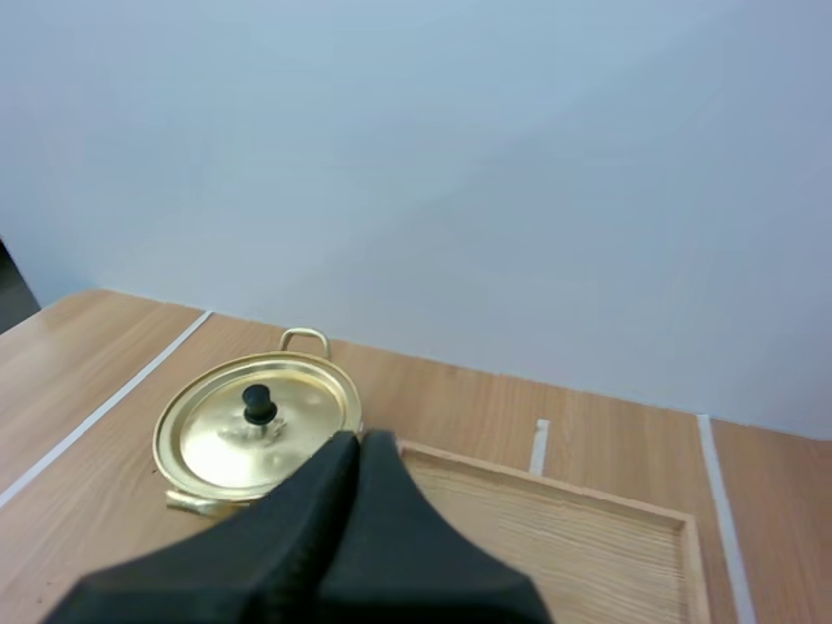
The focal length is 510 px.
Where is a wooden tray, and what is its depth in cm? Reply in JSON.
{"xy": [607, 558], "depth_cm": 39.8}
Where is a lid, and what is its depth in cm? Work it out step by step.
Location: (243, 425)
Edges: (163, 475), (342, 370)
Size in the image = √((342 − 163)² + (475 − 370)²) = 208 px
True size ≈ 16.8 cm
Depth = focal length × true size / size in the image = 510 × 16.8 / 208 = 41.2 cm
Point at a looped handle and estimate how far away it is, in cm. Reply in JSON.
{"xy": [293, 332], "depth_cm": 50.0}
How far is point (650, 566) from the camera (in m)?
0.392
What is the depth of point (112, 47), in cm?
49.0
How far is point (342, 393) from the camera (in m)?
0.452
